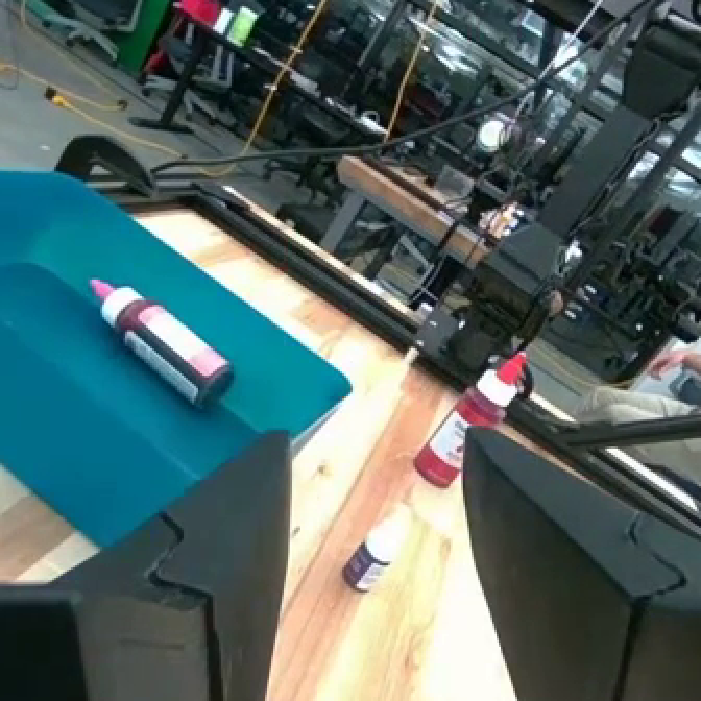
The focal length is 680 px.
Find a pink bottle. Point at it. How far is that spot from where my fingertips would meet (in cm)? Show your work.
Where the fingertips would meet: pixel (384, 464), depth: about 11.0 cm
Pink bottle: pixel (480, 407), depth: about 52.3 cm
Forward = object depth - fingertip depth = 52.3 - 11.0 = 41.3 cm
Right of the fingertips: about 11.3 cm
Down from the fingertips: about 2.9 cm
Total distance = sqrt(forward^2 + right^2 + down^2) = sqrt(41.3^2 + 11.3^2 + 2.9^2) = 42.9 cm
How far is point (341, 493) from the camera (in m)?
0.450
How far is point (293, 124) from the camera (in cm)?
372.1
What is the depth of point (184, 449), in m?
0.398
